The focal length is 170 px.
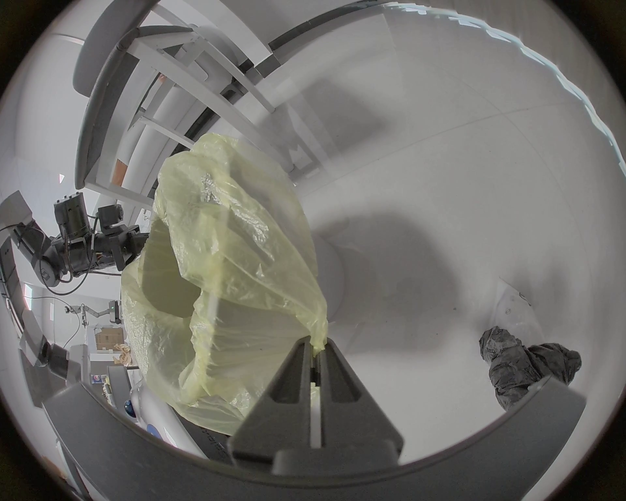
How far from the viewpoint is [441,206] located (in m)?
0.22

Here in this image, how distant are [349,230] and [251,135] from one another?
271mm

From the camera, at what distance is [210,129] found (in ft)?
2.97

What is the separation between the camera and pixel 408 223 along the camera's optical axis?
9.70 inches

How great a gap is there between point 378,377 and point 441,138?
17.17 inches

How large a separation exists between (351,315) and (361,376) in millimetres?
105

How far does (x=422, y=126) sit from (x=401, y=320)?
368mm

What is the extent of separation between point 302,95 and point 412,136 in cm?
45.2

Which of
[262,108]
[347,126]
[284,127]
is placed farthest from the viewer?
[262,108]

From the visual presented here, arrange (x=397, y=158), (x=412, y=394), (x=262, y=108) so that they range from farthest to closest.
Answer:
(x=262, y=108)
(x=397, y=158)
(x=412, y=394)

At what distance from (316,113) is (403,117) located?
0.823ft

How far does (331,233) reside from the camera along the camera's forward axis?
311mm

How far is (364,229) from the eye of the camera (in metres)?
0.28

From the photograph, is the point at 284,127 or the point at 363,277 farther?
the point at 284,127

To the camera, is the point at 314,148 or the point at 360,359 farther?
the point at 314,148

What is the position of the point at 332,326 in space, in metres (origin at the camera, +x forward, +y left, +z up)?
(0.276, -0.036, -0.130)

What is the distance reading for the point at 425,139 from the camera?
248mm

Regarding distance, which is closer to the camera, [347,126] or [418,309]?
[418,309]

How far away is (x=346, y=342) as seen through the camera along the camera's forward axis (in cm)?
25.9

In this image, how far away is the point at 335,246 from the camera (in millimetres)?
301

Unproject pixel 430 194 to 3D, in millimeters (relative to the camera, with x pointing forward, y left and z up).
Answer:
(234, -195, 93)

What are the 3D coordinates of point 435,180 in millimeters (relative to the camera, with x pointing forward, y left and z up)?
(232, -208, 118)

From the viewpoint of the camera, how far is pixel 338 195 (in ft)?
1.05
